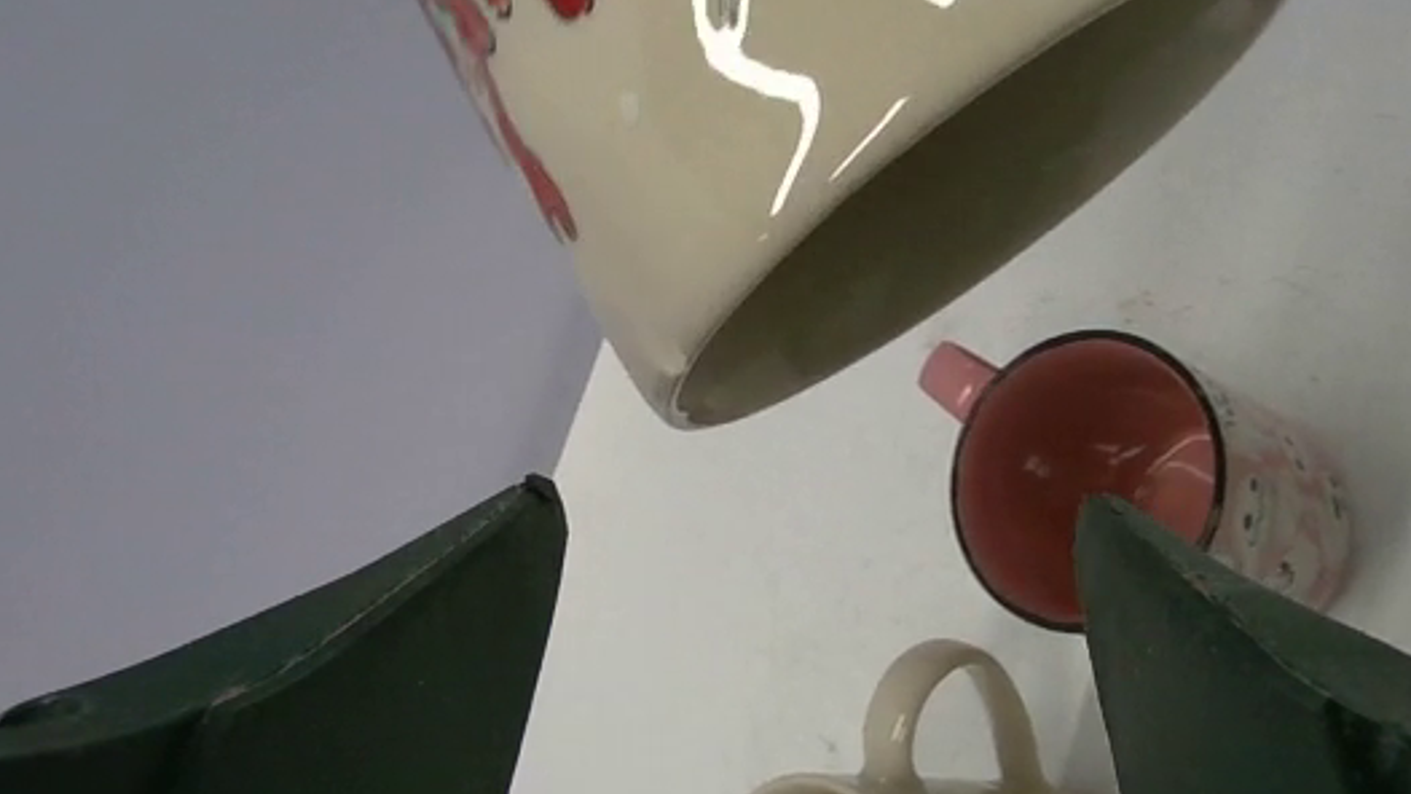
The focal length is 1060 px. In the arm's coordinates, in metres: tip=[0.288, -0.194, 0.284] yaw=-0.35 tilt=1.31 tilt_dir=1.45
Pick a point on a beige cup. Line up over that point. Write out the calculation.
Beige cup: at (808, 17)
Spot straight below the gripper: (1376, 658)
Gap right in the picture ~ 0.047 m (measured in the arm's xy plane; from this camera angle, the point appears left of the landing spot)
Gap up in the picture ~ 0.029 m
Picture right, in the arm's axes = (cos(yaw), sin(yaw)) = (cos(-0.35), sin(-0.35)) = (0.939, -0.343)
Picture up, in the arm's axes = (-sin(yaw), cos(yaw)) = (0.343, 0.939)
Move = gap right * picture right + gap up * picture up = 0.047 * (0.939, -0.343) + 0.029 * (0.343, 0.939) = (0.054, 0.011) m
New position = tip + move = (0.288, -0.194) + (0.054, 0.011) = (0.342, -0.183) m
Length of the move = sqrt(0.054**2 + 0.011**2) = 0.055 m
Lined up before moving (within 0.02 m)? 0.055 >= 0.02, so no
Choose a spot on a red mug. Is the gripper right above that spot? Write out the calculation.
Red mug: at (1095, 414)
Spot straight below the gripper: (1376, 658)
Gap right in the picture ~ -0.053 m
Gap up in the picture ~ 0.074 m
Picture right, in the arm's axes = (cos(yaw), sin(yaw)) = (cos(-0.35), sin(-0.35)) = (0.939, -0.343)
Picture up, in the arm's axes = (-sin(yaw), cos(yaw)) = (0.343, 0.939)
Move = gap right * picture right + gap up * picture up = -0.053 * (0.939, -0.343) + 0.074 * (0.343, 0.939) = (-0.024, 0.088) m
New position = tip + move = (0.288, -0.194) + (-0.024, 0.088) = (0.264, -0.106) m
Length of the move = sqrt((-0.024)**2 + 0.088**2) = 0.091 m
Lined up (within 0.02 m)? 0.091 >= 0.02, so no
